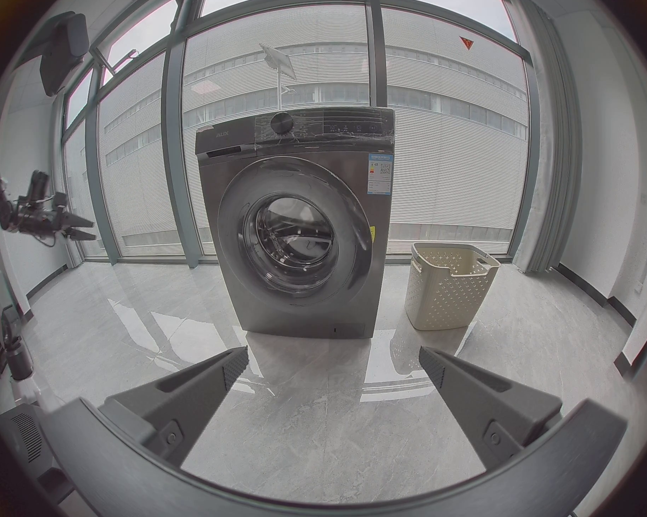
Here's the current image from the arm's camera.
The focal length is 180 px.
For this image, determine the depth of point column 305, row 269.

0.644 metres

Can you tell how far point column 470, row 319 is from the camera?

0.722 metres

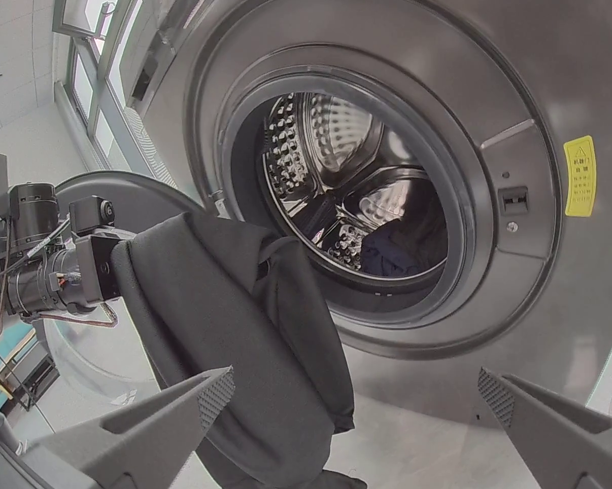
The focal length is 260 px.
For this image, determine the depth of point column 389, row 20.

0.133 metres

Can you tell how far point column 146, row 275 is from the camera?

0.197 metres

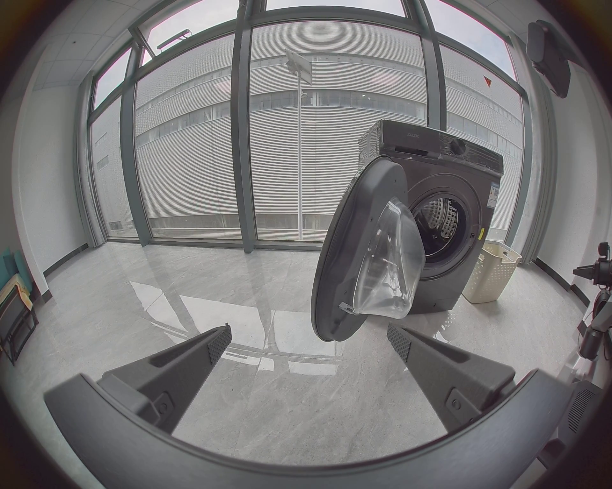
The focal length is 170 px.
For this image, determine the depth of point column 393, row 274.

0.271 metres

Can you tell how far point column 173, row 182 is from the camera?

1.333 metres

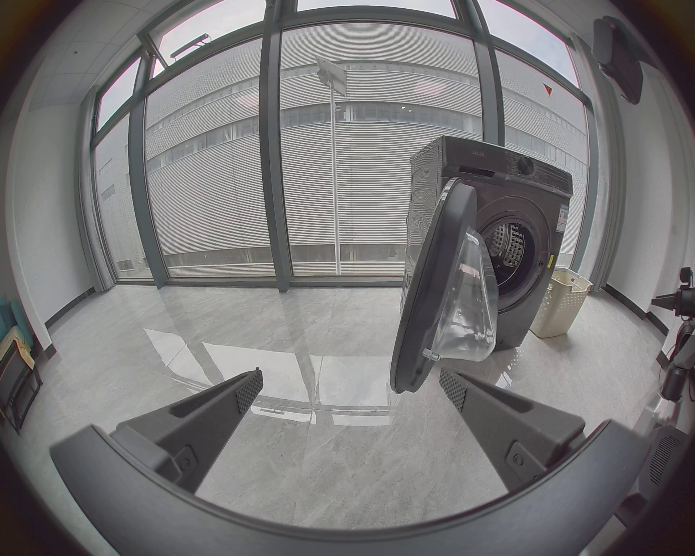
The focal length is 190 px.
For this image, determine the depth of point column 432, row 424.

0.500 metres

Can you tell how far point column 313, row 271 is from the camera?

1.466 metres

